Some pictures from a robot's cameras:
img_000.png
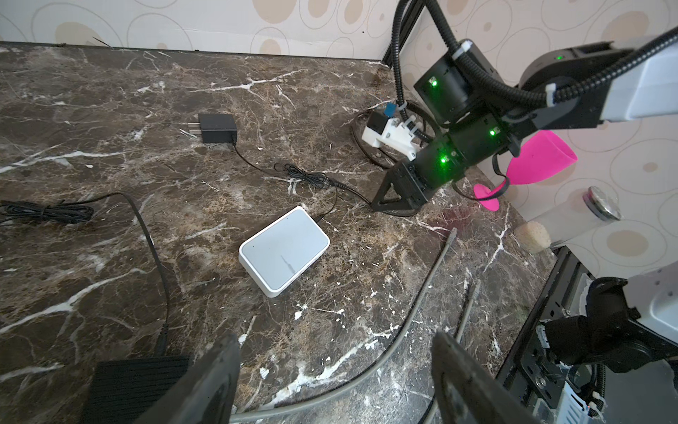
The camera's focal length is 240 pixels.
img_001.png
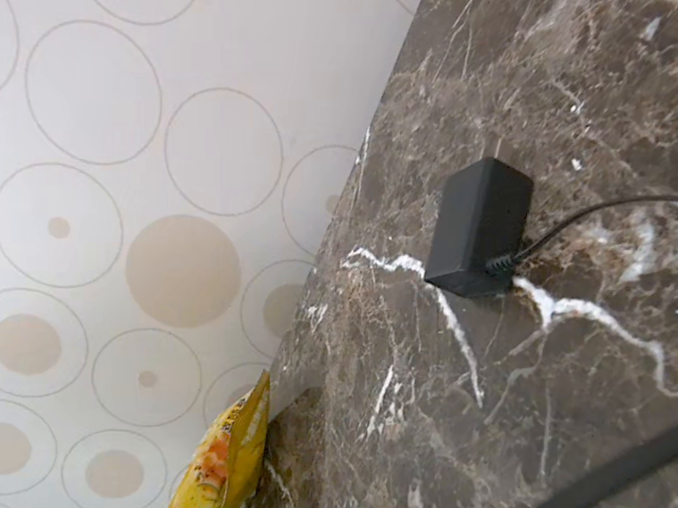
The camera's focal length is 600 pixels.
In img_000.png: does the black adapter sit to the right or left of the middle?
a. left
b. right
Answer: a. left
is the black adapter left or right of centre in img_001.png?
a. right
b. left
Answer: a. right
